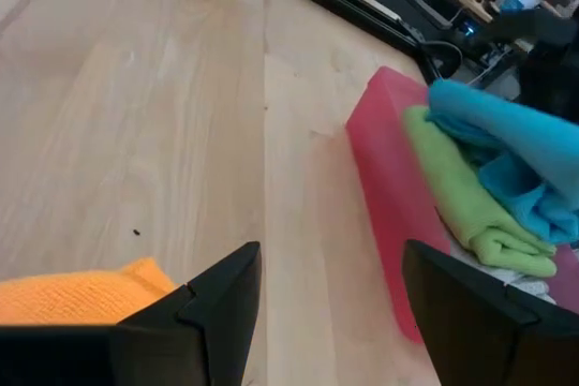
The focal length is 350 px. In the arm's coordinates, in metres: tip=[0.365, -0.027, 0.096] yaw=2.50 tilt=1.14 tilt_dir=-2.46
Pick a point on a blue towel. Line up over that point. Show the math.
Blue towel: at (549, 164)
Spot straight below the gripper: (220, 350)
Offset right in the image: about 0.152 m
Offset up in the image: about 0.096 m
Image right, in the arm's axes = (cos(yaw), sin(yaw)) = (cos(2.50), sin(2.50)) = (-0.801, 0.598)
Image up, in the arm's axes = (-sin(yaw), cos(yaw)) = (-0.598, -0.801)
Move = offset right * image right + offset up * image up = 0.152 * (-0.801, 0.598) + 0.096 * (-0.598, -0.801) = (-0.179, 0.014) m
Goal = tip + move = (0.365, -0.027) + (-0.179, 0.014) = (0.186, -0.013) m
Length of the move = sqrt((-0.179)^2 + 0.014^2) = 0.180 m
Lined up before the move (within 0.02 m)? 0.180 >= 0.02, so no
